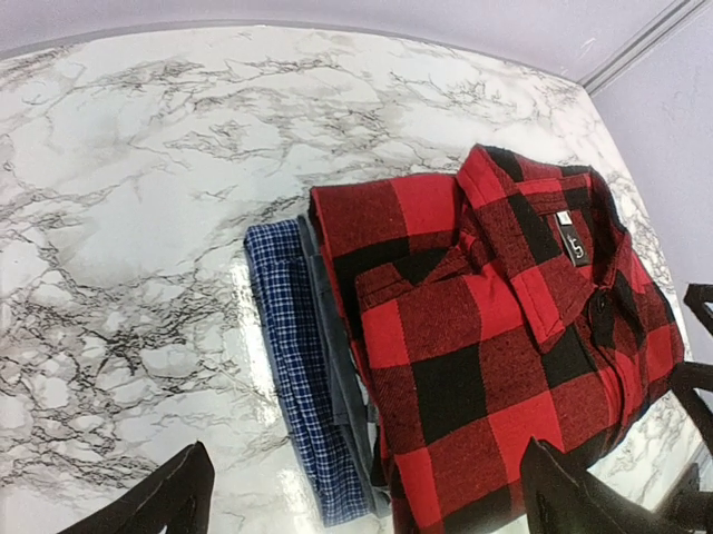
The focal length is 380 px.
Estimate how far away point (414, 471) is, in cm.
14.3
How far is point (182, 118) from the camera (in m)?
0.278
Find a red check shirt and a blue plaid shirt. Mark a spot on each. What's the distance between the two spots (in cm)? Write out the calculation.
Red check shirt: at (491, 344), depth ≈ 17.1 cm
Blue plaid shirt: at (279, 266), depth ≈ 23.2 cm
Difference in the image plane ≈ 12.1 cm
Depth difference = 23.2 − 17.1 = 6.1 cm
Distance = √(difference in the image plane² + depth difference²) = √(12.1² + 6.1²) = 13.6 cm
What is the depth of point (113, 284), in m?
0.223
